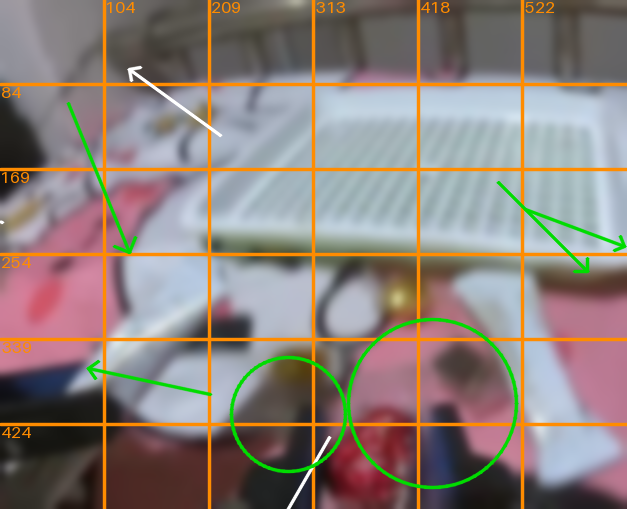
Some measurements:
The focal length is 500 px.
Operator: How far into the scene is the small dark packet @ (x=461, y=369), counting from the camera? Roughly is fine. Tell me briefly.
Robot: 22 cm, roughly.
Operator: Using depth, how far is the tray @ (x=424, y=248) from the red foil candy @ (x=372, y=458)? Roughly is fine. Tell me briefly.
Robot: Around 17 cm.
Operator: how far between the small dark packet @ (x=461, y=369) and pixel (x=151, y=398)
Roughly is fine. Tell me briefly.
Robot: 17 cm or so.
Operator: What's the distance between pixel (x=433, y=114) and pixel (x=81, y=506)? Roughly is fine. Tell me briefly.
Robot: It's about 43 cm.
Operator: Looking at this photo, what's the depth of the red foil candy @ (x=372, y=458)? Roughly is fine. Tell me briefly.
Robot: That's 11 cm.
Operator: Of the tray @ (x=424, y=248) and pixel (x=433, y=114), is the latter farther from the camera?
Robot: yes
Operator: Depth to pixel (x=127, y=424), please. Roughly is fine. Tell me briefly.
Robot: I'd estimate 26 cm.
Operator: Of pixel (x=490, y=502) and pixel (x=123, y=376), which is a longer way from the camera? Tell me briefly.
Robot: I'd go with pixel (x=123, y=376).
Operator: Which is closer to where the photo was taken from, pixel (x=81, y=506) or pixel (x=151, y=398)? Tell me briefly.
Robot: Pixel (x=81, y=506) is nearer.
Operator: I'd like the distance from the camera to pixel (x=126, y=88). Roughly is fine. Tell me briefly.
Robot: Pixel (x=126, y=88) sits about 79 cm away.
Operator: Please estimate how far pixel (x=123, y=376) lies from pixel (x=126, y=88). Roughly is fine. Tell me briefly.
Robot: ~77 cm
